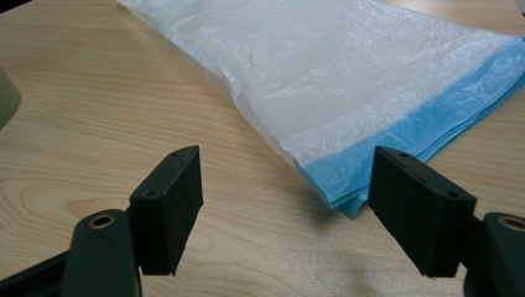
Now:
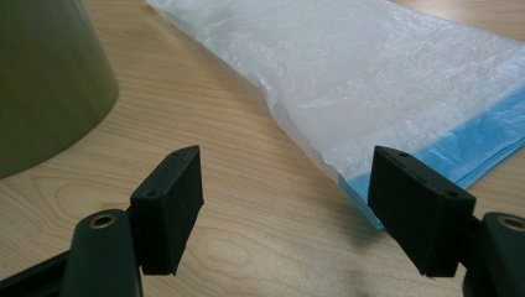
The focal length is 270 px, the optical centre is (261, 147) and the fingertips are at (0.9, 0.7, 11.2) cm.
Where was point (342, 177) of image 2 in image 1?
[297, 162]
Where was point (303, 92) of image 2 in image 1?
[269, 82]
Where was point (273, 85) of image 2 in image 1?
[237, 77]
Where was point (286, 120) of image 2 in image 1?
[248, 110]
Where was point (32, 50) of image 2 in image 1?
out of view
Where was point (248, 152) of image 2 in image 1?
[214, 144]
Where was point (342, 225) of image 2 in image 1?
[301, 208]
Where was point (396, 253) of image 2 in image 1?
[351, 231]
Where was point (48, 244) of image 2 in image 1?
[12, 244]
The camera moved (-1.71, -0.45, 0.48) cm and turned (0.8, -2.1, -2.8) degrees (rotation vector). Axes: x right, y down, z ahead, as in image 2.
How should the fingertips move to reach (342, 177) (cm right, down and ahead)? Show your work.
Match in image 1: (297, 162)
Lens distortion: small
Without the rotation = (297, 162) rotated by (-0.8, 2.1, 2.8) degrees = (306, 168)
Shift in x = 306 − 342 = -36 px
Pixels from centre = 306 − 261 = 45 px
Depth = (focal length × move right − pixels from centre × move ahead) ÷ shift = (270 × (-1.71) − 45 × 0.48) ÷ (-36) = (-461.7 − 21.6) ÷ (-36) = -483.3 ÷ (-36) = 13.4 cm
Right of the camera = (x − centre x) × depth ÷ focal length = (342 − 261) × 13.4 ÷ 270 = 4.0 cm
Down from the camera = (y − centre y) × depth ÷ focal length = (177 − 147) × 13.4 ÷ 270 = 1.5 cm
From the fingertips = (right, down, depth) − fingertips = (4.0, 1.5, 13.4) − (0.9, 0.7, 11.2) = (3.1, 0.8, 2.2) cm
Between the fingers? no
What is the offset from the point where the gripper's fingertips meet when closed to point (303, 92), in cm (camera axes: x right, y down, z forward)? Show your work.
Match in image 1: (269, 82)
Lens distortion: small
Without the rotation = (269, 82) rotated by (-0.8, 2.1, 2.8) degrees = (282, 87)
Shift in x = 282 − 303 = -21 px
Pixels from centre = 282 − 261 = 21 px
Depth = (focal length × move right − pixels from centre × move ahead) ÷ shift = (270 × (-1.71) − 21 × 0.48) ÷ (-21) = (-461.7 − 10.08) ÷ (-21) = -471.78 ÷ (-21) = 22.5 cm
Right of the camera = (x − centre x) × depth ÷ focal length = (303 − 261) × 22.5 ÷ 270 = 3.5 cm
Down from the camera = (y − centre y) × depth ÷ focal length = (92 − 147) × 22.5 ÷ 270 = -4.6 cm
From the fingertips = (right, down, depth) − fingertips = (3.5, -4.6, 22.5) − (0.9, 0.7, 11.2) = (2.6, -5.3, 11.3) cm
Between the fingers? no
